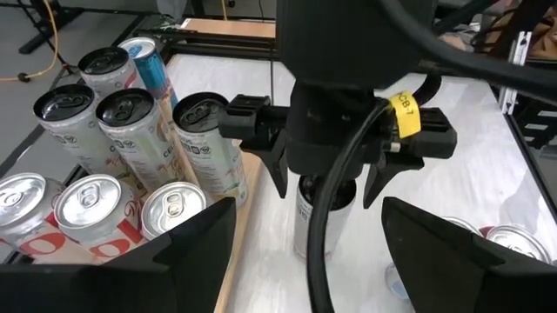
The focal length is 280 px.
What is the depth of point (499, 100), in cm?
55.9
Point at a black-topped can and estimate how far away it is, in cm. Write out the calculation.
Position in the image: (132, 123)
Opposite edges: (119, 150), (167, 126)
Apparent size = √((167 - 119)² + (150 - 126)²) = 54 px
Actual size ≈ 5.1 cm
Depth = focal length · actual size / apparent size = 280 · 5.1 / 54 = 26.4 cm
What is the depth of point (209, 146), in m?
0.262
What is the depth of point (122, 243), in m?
0.253
